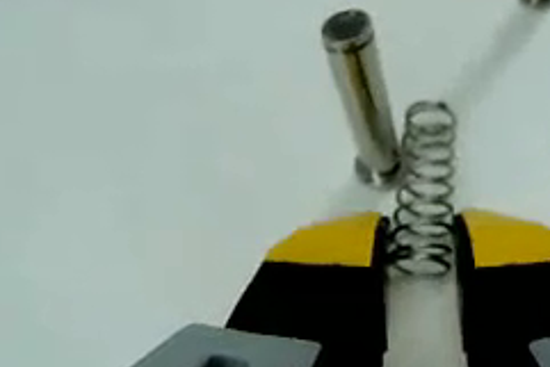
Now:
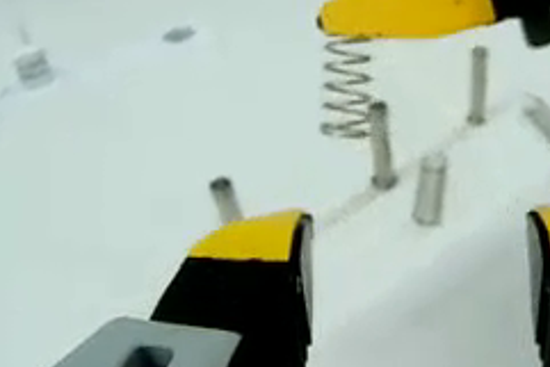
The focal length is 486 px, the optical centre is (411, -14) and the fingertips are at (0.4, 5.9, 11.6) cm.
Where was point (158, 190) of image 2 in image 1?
[164, 60]
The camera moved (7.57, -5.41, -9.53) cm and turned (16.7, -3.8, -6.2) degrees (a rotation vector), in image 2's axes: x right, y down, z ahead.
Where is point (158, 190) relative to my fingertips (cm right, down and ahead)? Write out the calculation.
Match in image 1: (164, 60)
Lens distortion: too large to triangulate
Estimated depth ≈ 26.3 cm
Right of the camera ≈ -16.3 cm
Down from the camera ≈ 13.2 cm
From the fingertips = (right, down, depth) - fingertips = (-16.3, 13.2, 26.3) - (0.4, 5.9, 11.6) = (-16.7, 7.3, 14.7) cm
Between the fingers? no
